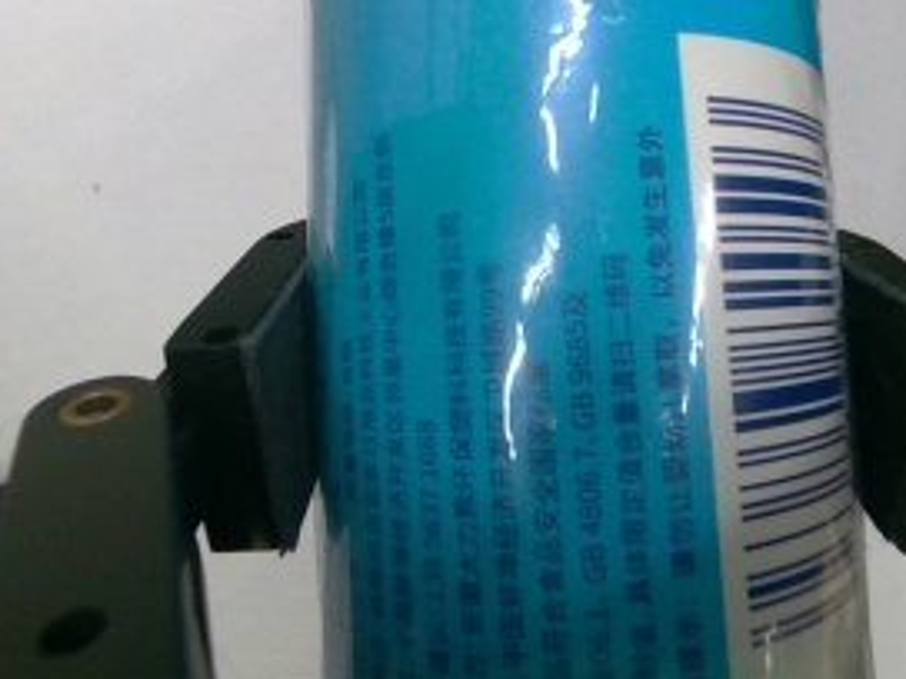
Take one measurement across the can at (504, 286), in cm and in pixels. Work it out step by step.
Actual size ≈ 5.9 cm
Endpoints: (314, 288), (841, 283)
Apparent size = √((841 - 314)² + (288 - 283)²) = 527 px
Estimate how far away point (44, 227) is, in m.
0.263
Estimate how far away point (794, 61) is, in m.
0.079
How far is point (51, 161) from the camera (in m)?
0.270
